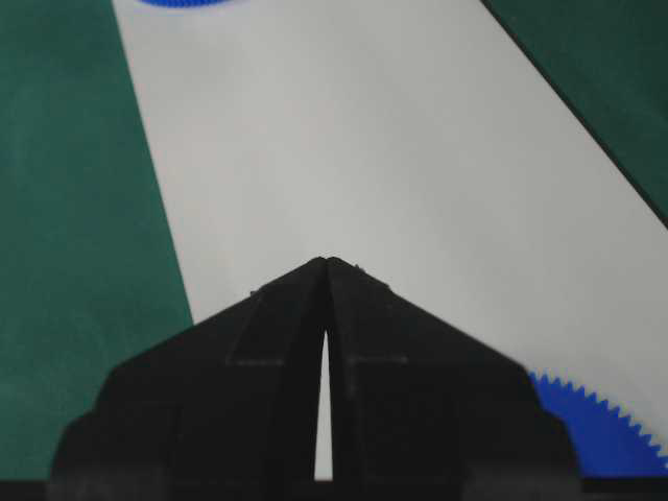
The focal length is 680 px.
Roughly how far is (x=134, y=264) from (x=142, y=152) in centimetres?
7.9

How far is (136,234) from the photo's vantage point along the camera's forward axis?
367 millimetres

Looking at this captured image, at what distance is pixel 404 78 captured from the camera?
1.260ft

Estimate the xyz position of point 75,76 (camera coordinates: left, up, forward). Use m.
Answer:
(0.169, 0.122, 0.450)

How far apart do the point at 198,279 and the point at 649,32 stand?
281mm

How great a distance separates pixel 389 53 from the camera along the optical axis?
0.397 m

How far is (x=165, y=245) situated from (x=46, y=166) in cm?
10.9

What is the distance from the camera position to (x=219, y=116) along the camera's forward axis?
1.296 ft

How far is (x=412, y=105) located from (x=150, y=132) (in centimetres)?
15.5

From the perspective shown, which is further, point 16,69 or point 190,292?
point 16,69

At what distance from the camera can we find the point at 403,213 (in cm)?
33.5

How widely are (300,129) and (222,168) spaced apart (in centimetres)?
4.8

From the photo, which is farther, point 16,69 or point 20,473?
point 16,69

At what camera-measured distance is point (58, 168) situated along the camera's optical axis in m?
0.407

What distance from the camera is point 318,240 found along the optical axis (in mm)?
334

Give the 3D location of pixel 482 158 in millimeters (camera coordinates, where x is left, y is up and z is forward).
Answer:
(-78, 52, 345)

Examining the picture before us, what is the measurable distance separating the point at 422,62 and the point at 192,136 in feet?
0.455

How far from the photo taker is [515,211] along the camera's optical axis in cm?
32.4

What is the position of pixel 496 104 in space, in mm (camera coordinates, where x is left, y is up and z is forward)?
(-89, 83, 362)

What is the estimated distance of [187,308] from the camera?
33.4 cm
